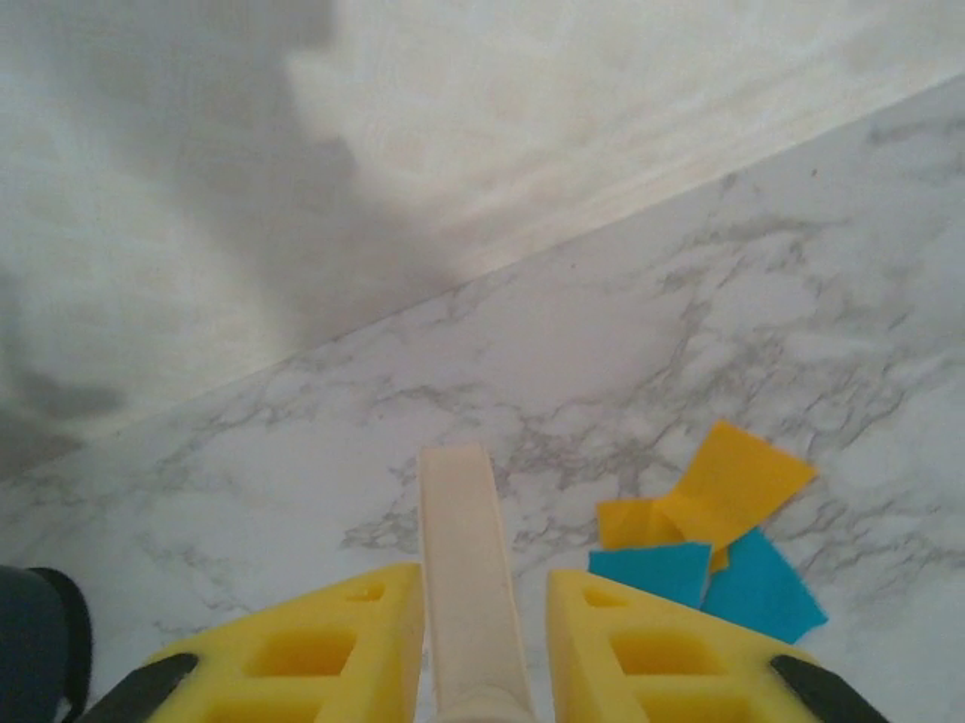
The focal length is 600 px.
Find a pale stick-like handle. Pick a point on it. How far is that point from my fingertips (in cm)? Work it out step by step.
Where the fingertips would meet: pixel (485, 595), depth: about 9.3 cm
Pale stick-like handle: pixel (474, 618), depth: about 8.5 cm
Forward = object depth - fingertip depth = 8.5 - 9.3 = -0.8 cm
Right of the fingertips: about -0.2 cm
Down from the fingertips: about 0.0 cm
Total distance = sqrt(forward^2 + right^2 + down^2) = sqrt((-0.8)^2 + (-0.2)^2 + 0.0^2) = 0.8 cm
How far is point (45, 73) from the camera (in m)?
0.28
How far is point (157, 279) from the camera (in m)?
0.39
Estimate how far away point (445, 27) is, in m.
0.29
